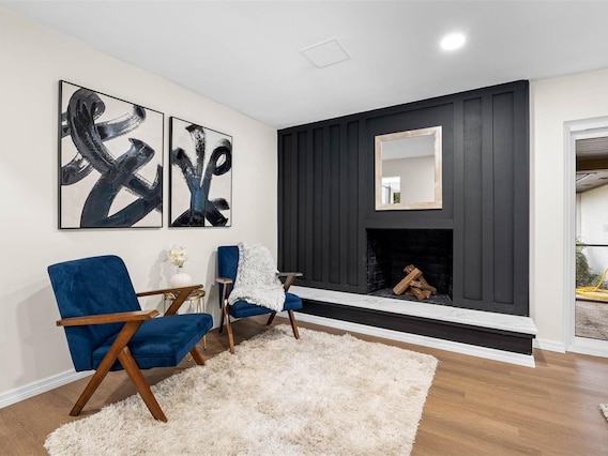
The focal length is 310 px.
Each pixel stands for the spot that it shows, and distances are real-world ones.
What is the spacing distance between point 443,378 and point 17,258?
10.1 feet

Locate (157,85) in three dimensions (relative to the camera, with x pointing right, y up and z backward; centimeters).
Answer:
(-135, 132, -287)

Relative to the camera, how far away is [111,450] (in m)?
1.54

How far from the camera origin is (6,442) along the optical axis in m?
1.62

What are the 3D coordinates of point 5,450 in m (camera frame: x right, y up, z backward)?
(-1.52, -1.13, -1.57)

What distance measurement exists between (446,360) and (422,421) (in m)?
0.99

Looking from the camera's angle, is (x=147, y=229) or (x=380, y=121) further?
(x=380, y=121)

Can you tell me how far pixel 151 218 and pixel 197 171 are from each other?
2.36 feet

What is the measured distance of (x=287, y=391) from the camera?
2.11 meters

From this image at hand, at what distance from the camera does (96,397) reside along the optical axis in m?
2.04

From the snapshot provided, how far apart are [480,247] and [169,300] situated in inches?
120

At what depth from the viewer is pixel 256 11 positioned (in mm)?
2002

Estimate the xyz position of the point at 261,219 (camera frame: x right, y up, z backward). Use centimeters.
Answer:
(-57, 11, -421)

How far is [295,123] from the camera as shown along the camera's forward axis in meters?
4.24

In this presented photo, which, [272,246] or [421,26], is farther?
[272,246]

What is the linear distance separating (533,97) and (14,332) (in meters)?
4.60

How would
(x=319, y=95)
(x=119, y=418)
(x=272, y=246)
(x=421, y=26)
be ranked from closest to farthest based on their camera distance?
(x=119, y=418) → (x=421, y=26) → (x=319, y=95) → (x=272, y=246)

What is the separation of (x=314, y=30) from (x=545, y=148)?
2380 mm

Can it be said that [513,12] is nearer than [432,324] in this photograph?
Yes

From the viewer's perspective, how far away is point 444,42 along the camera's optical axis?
7.75 ft

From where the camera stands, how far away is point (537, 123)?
9.74 feet

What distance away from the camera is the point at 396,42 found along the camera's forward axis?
2.36 metres

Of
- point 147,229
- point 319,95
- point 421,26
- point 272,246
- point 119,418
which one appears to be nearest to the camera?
point 119,418
